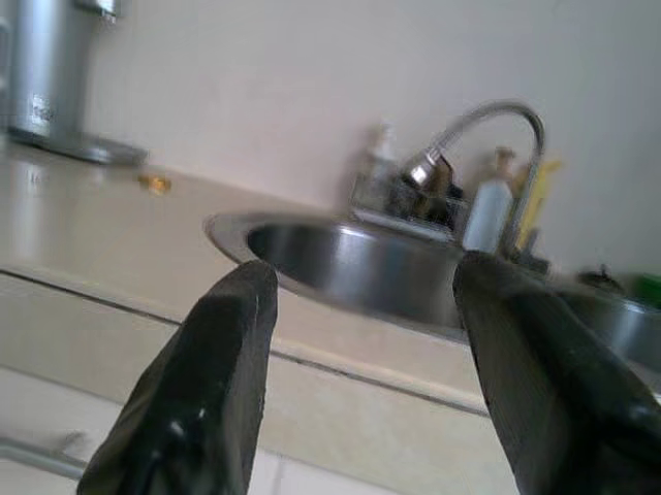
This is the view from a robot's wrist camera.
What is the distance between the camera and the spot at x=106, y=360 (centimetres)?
24.9 cm

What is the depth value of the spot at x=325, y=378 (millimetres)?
228 mm

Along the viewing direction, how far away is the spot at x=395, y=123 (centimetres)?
75.5 cm

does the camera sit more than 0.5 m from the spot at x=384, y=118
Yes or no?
yes

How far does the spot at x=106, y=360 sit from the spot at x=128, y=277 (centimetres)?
5.0 cm

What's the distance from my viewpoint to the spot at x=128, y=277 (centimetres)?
25.8 cm

